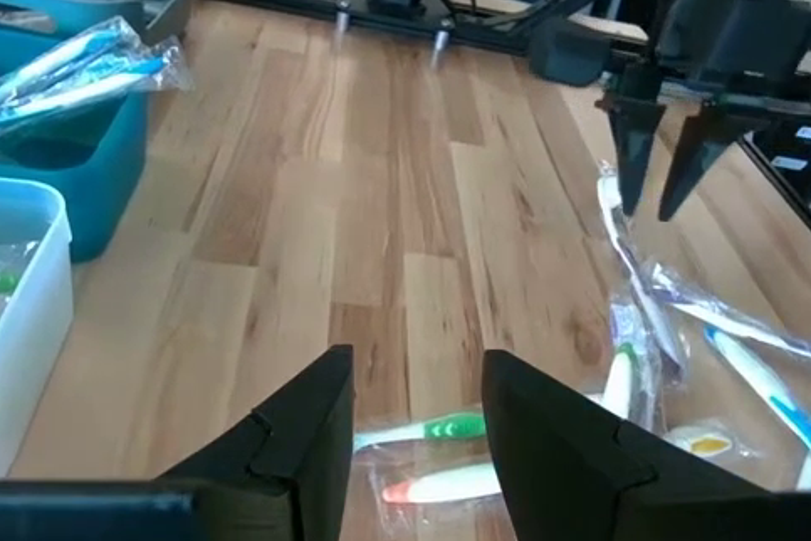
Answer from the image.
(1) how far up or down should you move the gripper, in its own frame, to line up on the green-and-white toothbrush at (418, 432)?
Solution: down by 100 mm
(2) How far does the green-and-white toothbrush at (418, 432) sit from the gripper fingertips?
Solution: 161 mm
